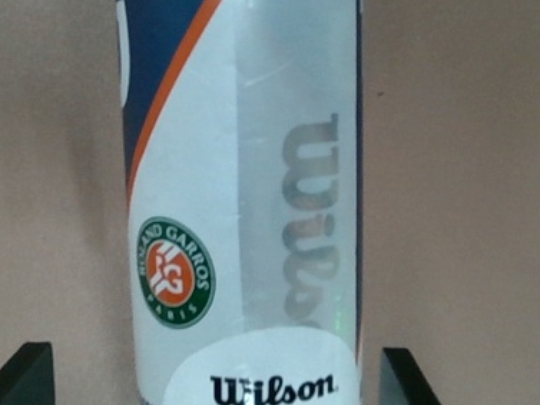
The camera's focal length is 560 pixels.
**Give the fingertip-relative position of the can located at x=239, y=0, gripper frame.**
Right by 0.7 cm; up by 10.6 cm; back by 2.1 cm.

